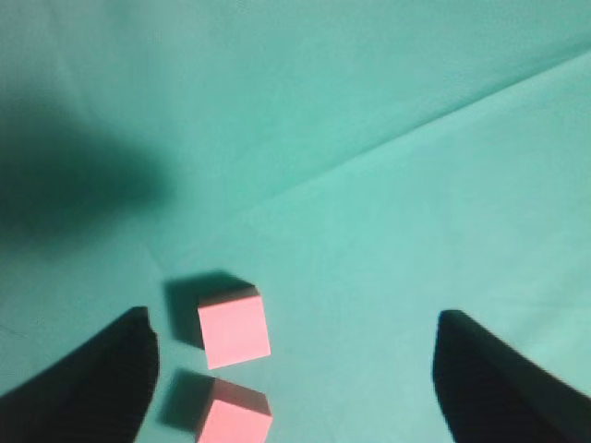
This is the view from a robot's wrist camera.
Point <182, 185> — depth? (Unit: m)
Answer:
0.23
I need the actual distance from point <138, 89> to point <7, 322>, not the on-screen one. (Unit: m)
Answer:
0.13
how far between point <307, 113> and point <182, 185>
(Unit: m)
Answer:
0.08
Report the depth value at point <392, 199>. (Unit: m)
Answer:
0.25
